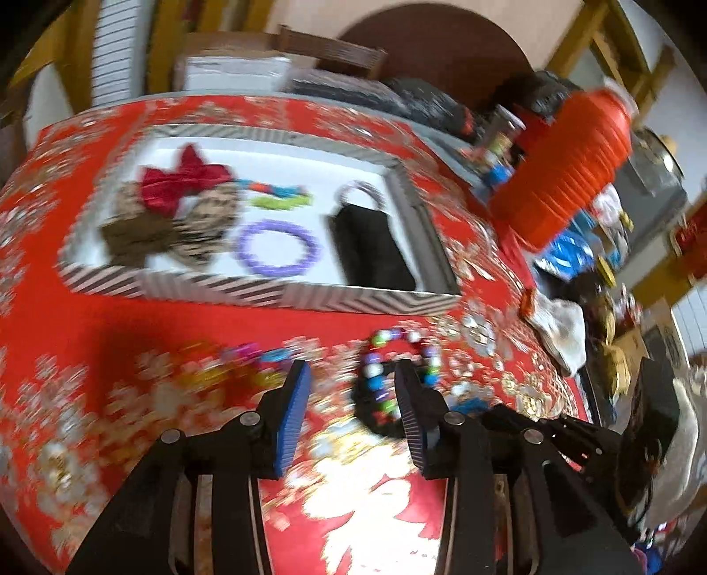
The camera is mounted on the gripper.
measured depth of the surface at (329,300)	19 cm
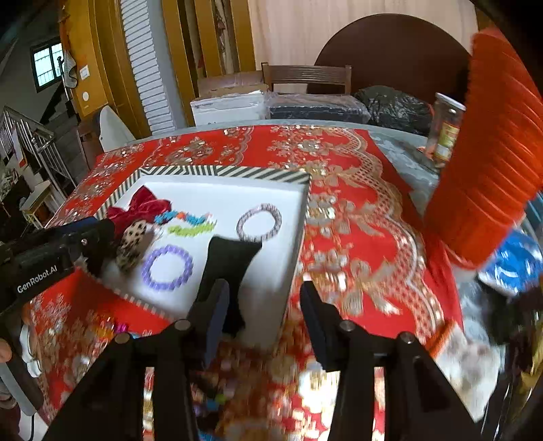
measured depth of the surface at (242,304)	20 cm
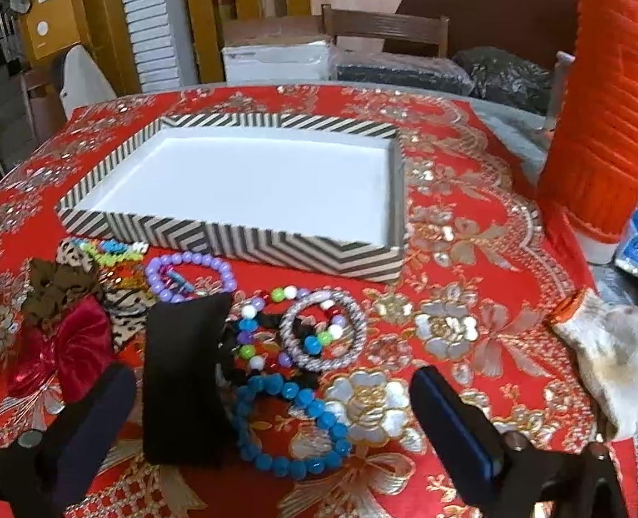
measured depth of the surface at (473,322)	23 cm
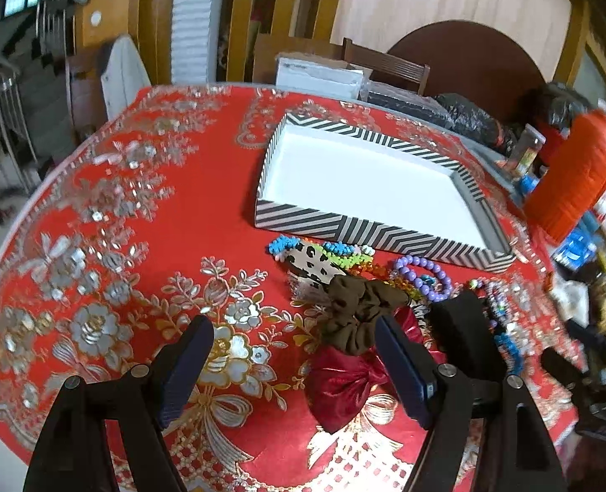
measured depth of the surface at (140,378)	6 cm
